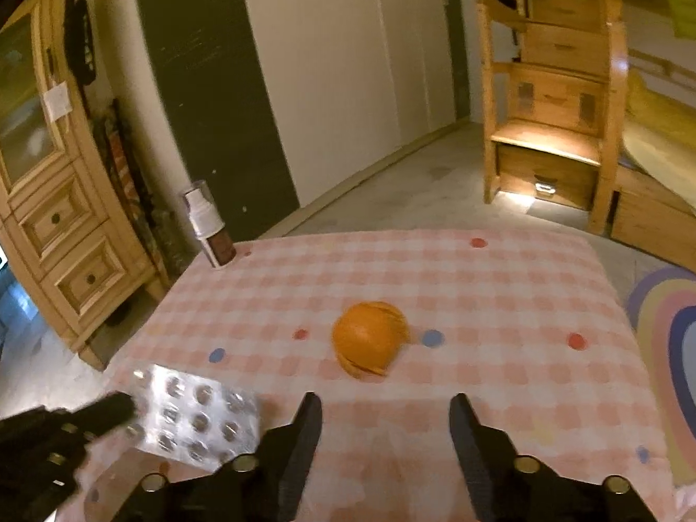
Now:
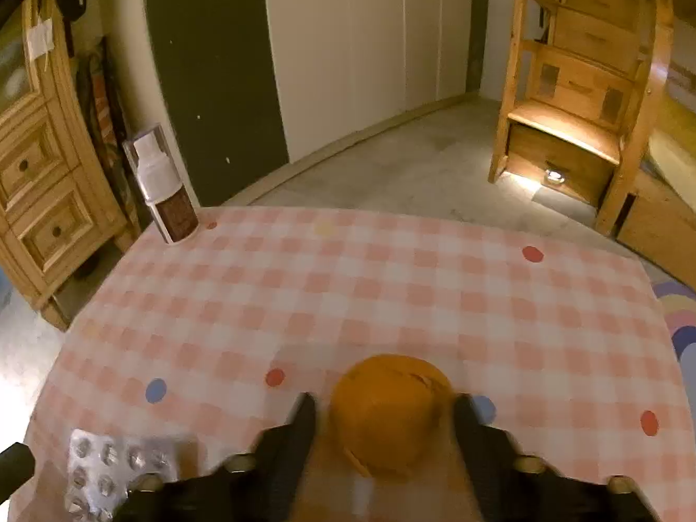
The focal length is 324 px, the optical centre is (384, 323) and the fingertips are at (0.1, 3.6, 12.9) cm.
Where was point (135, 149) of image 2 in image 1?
[187, 198]
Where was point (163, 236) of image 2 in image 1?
[210, 263]
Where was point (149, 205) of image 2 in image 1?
[200, 239]
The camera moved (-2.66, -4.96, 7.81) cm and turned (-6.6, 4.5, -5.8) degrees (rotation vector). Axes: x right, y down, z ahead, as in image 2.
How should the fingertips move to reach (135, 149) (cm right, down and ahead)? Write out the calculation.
In image 1: (187, 198)
Lens distortion: too large to triangulate
Estimated depth ~ 14.7 cm
Right of the camera ~ -17.0 cm
Down from the camera ~ -11.9 cm
From the fingertips = (right, down, depth) - fingertips = (-17.0, -11.9, 14.7) - (0.1, 3.6, 12.9) = (-17.1, -15.5, 1.8) cm
Is that point where the fingertips would close? no
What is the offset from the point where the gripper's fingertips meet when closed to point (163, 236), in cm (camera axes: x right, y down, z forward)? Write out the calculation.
In image 1: (210, 263)
Lens distortion: too large to triangulate
Estimated depth ~ 20.1 cm
Right of the camera ~ -17.2 cm
Down from the camera ~ -6.7 cm
From the fingertips = (right, down, depth) - fingertips = (-17.2, -6.7, 20.1) - (0.1, 3.6, 12.9) = (-17.3, -10.3, 7.2) cm
Is that point where the fingertips would close? no
